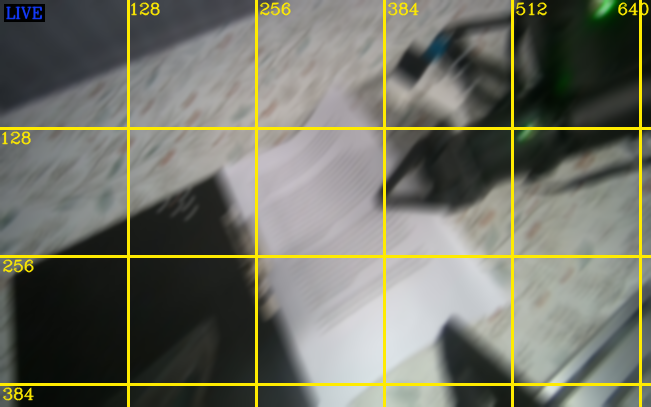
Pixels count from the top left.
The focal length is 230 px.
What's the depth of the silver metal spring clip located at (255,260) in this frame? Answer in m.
0.275 metres
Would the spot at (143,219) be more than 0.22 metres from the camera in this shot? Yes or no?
yes
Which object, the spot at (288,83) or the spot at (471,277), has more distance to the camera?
the spot at (288,83)
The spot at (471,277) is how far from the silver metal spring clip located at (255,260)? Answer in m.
0.260 metres
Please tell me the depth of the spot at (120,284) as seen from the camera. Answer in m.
0.279 metres
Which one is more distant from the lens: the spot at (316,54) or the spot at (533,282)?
the spot at (316,54)
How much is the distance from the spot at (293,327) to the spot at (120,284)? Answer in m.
0.219 metres
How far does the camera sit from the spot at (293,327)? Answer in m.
0.254 metres
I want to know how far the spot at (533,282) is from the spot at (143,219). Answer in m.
0.500 metres
